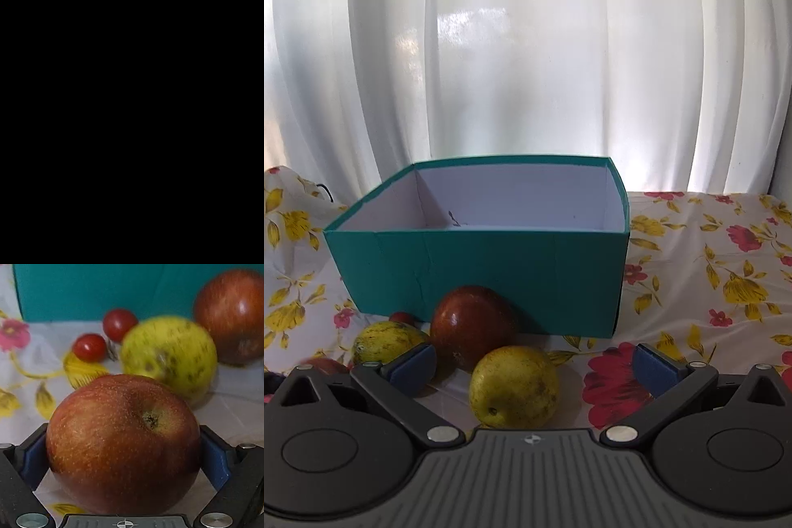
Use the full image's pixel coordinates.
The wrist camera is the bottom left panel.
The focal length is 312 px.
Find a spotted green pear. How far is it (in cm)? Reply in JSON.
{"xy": [169, 355], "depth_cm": 16.7}
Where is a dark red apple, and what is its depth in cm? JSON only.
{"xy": [240, 316], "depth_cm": 20.1}
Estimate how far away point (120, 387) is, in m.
0.116
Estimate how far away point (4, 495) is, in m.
0.069
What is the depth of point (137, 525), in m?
0.060
